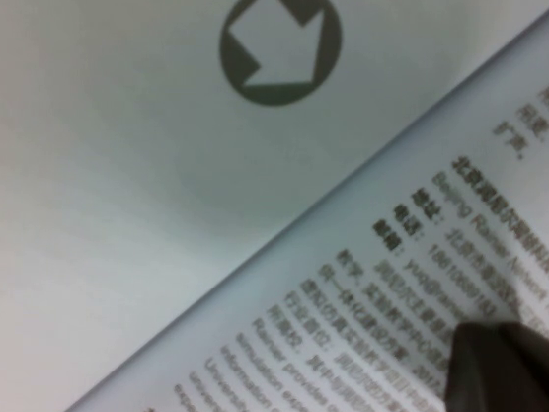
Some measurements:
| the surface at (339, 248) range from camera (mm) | 125 |
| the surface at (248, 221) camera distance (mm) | 129 |
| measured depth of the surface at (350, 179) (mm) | 125 |
